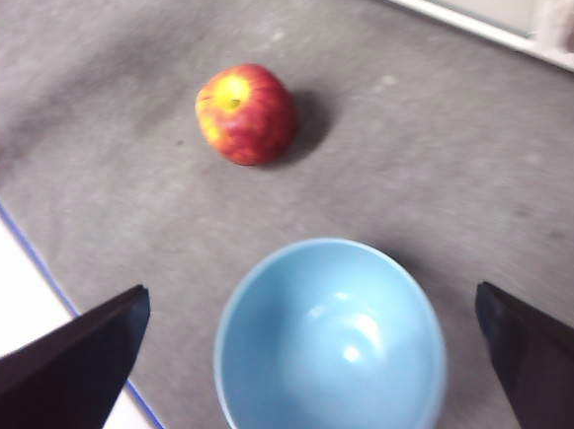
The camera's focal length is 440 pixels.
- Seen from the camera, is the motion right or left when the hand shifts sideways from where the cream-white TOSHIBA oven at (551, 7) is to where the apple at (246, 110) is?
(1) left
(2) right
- 1
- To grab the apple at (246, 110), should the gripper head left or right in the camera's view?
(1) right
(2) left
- 2
